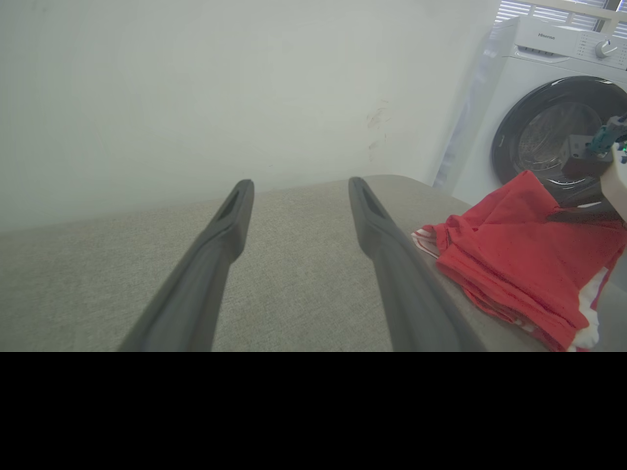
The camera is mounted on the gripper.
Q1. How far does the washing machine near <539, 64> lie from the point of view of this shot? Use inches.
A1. 32.6

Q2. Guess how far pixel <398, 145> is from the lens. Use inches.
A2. 34.2

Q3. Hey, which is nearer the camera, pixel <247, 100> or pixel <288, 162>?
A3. pixel <247, 100>

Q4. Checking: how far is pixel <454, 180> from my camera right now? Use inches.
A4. 40.8

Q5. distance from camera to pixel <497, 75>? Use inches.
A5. 34.4

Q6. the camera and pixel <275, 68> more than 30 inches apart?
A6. No.

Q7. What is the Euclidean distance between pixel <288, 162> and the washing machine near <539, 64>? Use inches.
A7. 38.2

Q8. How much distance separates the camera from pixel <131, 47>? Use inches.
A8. 14.8

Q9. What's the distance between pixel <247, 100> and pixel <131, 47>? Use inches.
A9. 8.3

